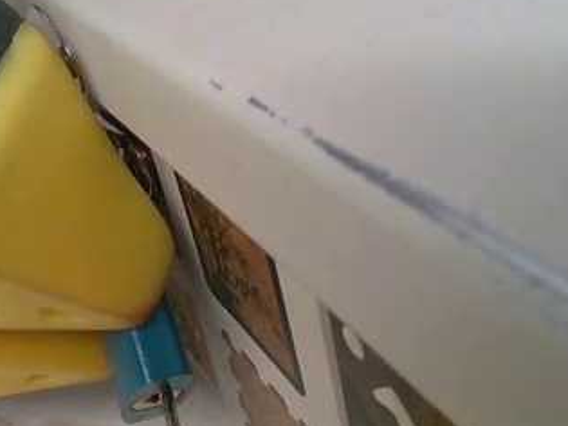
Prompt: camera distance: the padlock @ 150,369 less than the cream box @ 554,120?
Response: no

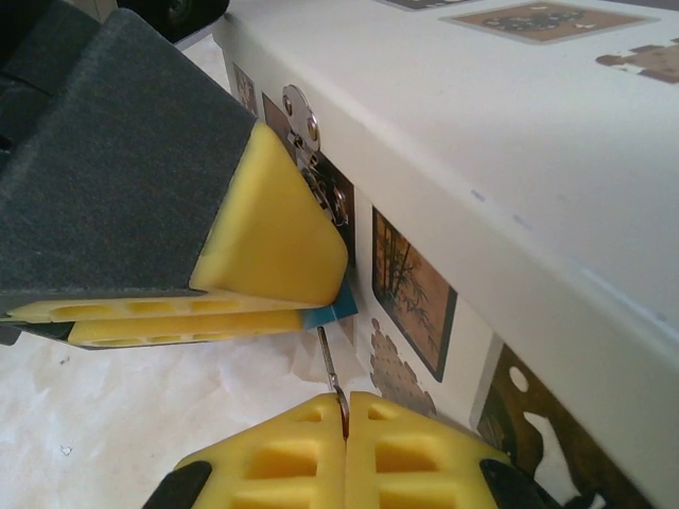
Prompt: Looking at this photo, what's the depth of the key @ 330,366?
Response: roughly 17.8 centimeters

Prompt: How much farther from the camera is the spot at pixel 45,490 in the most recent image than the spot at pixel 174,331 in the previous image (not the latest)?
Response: 7.0 centimeters

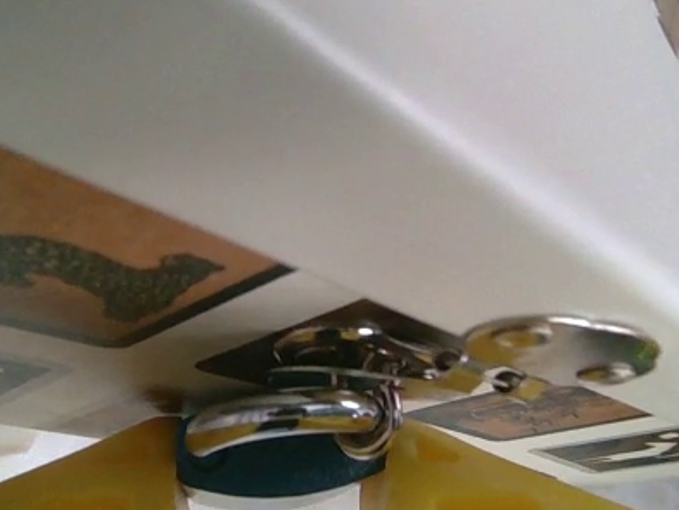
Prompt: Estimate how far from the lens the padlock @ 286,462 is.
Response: roughly 8.7 centimeters

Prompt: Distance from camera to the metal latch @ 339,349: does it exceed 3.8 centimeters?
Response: yes

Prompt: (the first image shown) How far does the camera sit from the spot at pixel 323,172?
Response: roughly 5.6 centimeters

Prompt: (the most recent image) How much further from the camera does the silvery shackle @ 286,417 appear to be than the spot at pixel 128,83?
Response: roughly 3.9 centimeters

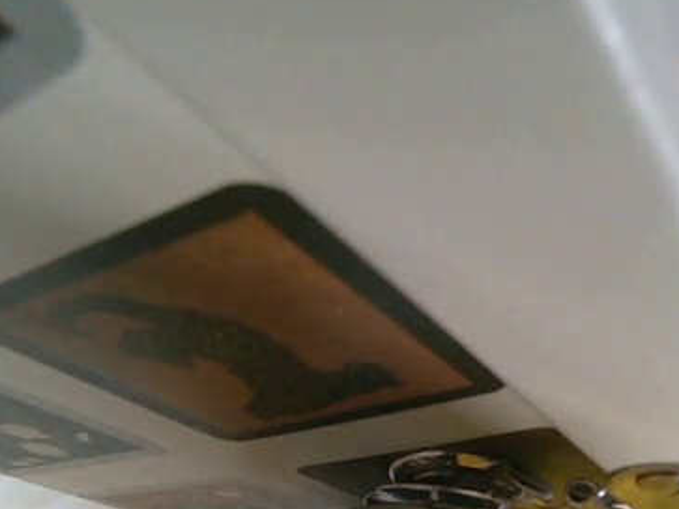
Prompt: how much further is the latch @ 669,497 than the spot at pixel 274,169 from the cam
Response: roughly 2.9 centimeters

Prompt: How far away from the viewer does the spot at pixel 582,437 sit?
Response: roughly 6.0 centimeters

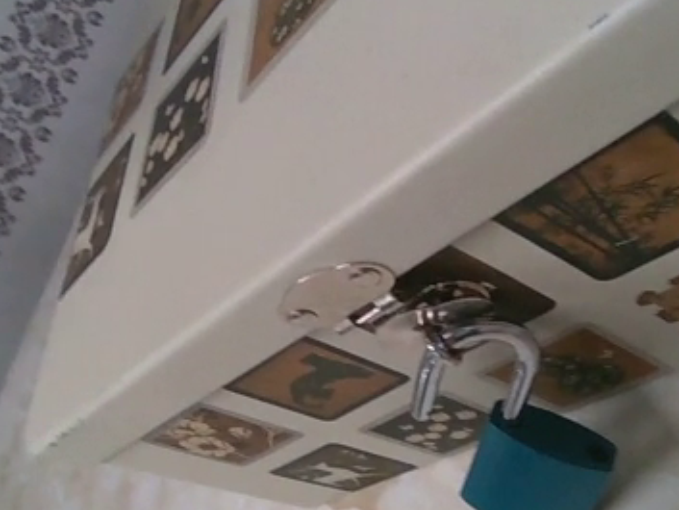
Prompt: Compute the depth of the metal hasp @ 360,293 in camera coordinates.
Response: roughly 11.8 centimeters

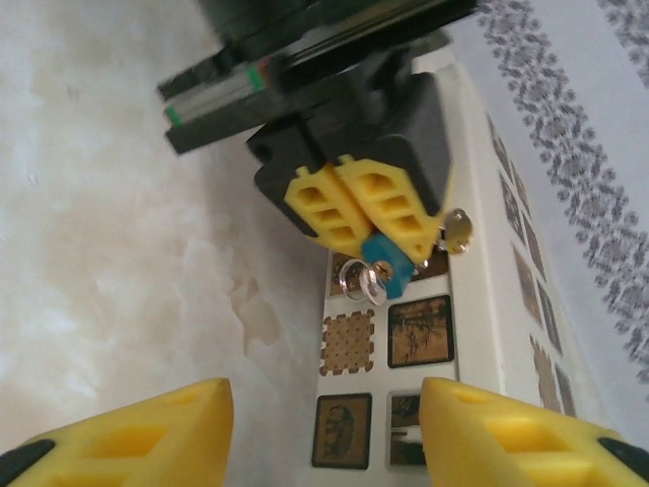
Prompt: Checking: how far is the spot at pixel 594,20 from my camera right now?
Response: roughly 50.0 centimeters

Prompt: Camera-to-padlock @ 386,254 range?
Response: roughly 15.0 centimeters

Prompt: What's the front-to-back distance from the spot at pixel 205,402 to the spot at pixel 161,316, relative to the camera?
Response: roughly 12.1 centimeters

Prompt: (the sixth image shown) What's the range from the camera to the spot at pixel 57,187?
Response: roughly 18.9 centimeters

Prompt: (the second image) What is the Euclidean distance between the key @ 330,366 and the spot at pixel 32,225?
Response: roughly 13.4 centimeters

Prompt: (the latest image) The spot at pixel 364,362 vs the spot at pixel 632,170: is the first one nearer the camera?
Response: yes

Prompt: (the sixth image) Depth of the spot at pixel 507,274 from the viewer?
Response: roughly 18.3 centimeters

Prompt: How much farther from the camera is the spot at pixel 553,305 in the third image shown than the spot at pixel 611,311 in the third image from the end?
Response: 2.1 centimeters

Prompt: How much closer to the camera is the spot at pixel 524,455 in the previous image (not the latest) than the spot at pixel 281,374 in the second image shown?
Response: 5.2 centimeters

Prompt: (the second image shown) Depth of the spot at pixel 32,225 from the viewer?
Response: roughly 6.1 centimeters

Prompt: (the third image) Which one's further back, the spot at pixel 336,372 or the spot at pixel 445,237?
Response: the spot at pixel 336,372

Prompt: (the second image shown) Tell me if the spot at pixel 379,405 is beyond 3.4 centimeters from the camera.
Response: yes

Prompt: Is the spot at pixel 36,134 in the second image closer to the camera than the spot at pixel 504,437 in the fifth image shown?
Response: yes

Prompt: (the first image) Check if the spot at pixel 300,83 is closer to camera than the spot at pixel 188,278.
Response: yes

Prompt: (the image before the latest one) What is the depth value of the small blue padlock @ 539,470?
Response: roughly 13.3 centimeters

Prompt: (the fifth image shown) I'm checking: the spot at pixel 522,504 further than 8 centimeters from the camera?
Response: yes

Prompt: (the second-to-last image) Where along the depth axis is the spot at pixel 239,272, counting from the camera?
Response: roughly 12.4 centimeters

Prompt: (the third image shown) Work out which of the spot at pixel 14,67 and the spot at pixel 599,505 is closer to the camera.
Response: the spot at pixel 14,67

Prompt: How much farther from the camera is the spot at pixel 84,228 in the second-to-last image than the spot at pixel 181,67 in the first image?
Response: 15.0 centimeters

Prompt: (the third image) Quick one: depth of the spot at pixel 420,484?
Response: roughly 7.5 centimeters

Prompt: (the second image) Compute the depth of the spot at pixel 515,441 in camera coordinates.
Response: roughly 6.7 centimeters

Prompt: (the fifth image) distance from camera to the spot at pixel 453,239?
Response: roughly 10.6 centimeters

